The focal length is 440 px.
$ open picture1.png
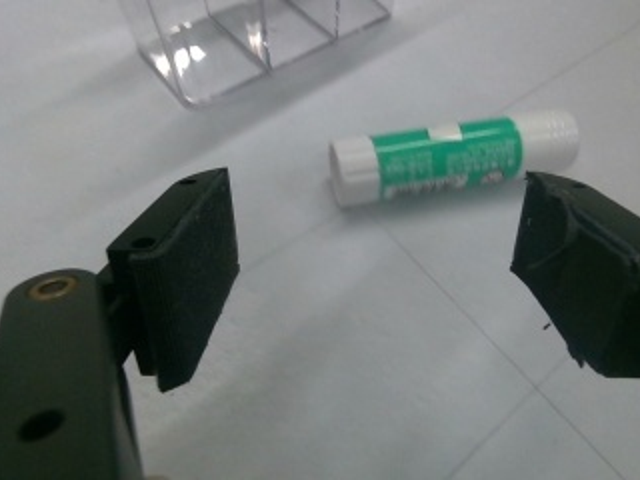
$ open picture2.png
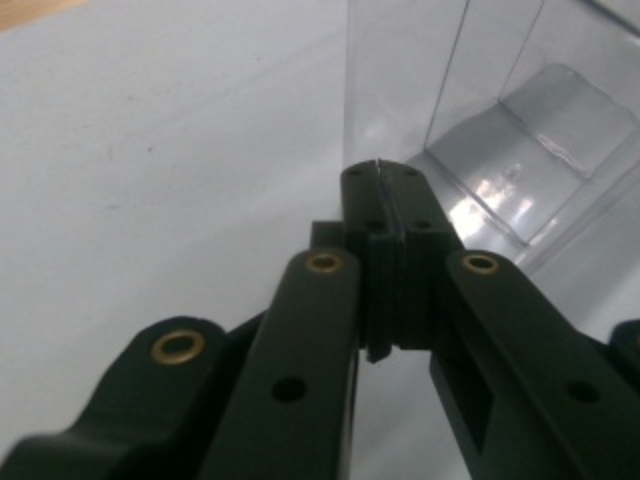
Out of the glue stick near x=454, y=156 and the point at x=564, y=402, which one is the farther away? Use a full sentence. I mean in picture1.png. Given the glue stick near x=454, y=156 and the point at x=564, y=402, the farther one from the lens is the glue stick near x=454, y=156.
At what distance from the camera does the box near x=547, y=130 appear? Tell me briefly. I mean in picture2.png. The depth of the box near x=547, y=130 is 17.2 cm.
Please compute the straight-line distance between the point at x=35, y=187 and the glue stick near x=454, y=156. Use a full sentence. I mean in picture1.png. Going straight from the point at x=35, y=187 to the glue stick near x=454, y=156 covers 16.4 cm.
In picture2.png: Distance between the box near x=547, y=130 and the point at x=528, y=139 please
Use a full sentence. The segment joining the box near x=547, y=130 and the point at x=528, y=139 has a length of 1.0 cm.
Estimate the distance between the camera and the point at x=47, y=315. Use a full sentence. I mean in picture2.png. The range from the camera to the point at x=47, y=315 is 13.7 cm.
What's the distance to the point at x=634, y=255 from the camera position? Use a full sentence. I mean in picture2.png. The point at x=634, y=255 appears at a camera distance of 14.3 cm.
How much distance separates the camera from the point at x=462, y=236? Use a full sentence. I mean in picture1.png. From the lens, the point at x=462, y=236 is about 16.5 cm away.
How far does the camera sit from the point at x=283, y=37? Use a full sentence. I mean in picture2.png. The camera sees the point at x=283, y=37 at a depth of 19.7 cm.
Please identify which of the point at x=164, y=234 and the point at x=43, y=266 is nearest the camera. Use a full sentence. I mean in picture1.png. Of the point at x=164, y=234 and the point at x=43, y=266, nearest the camera position is the point at x=164, y=234.
